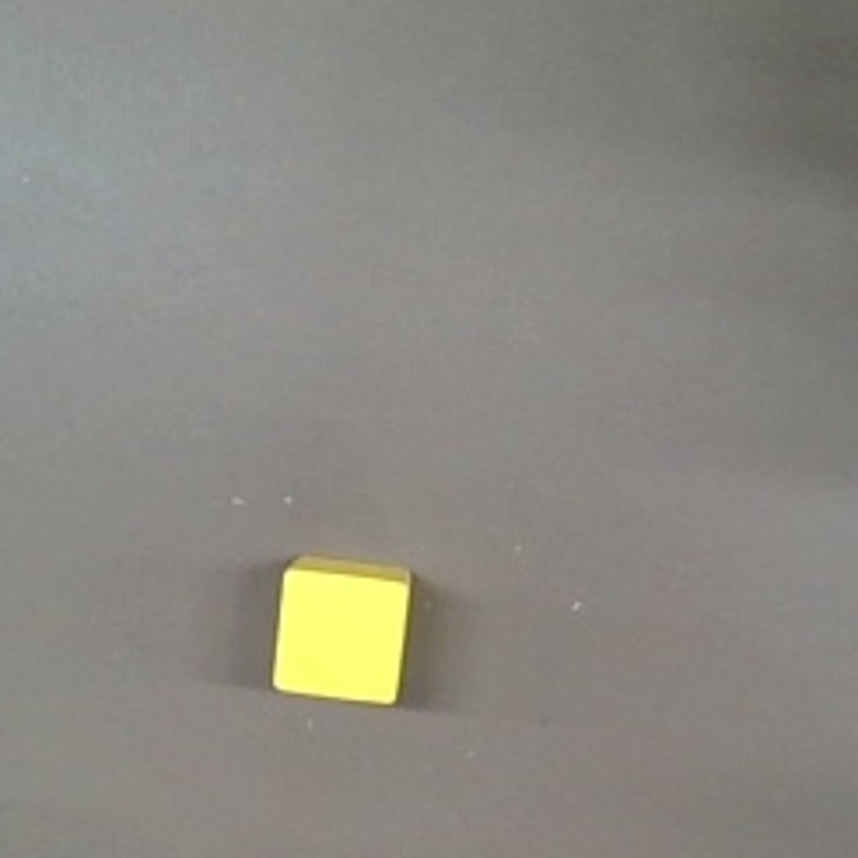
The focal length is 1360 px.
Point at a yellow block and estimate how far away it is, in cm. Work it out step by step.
Location: (344, 611)
Endpoints: (332, 698), (350, 563)
Span in pixels = sqrt((350 - 332)^2 + (698 - 563)^2) = 136 px
Real span: about 5.5 cm
Depth = focal length * real span / span in pixels = 1360 * 5.5 / 136 = 55.0 cm
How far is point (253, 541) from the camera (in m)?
0.587
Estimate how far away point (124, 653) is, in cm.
59.6
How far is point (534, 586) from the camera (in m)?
0.585
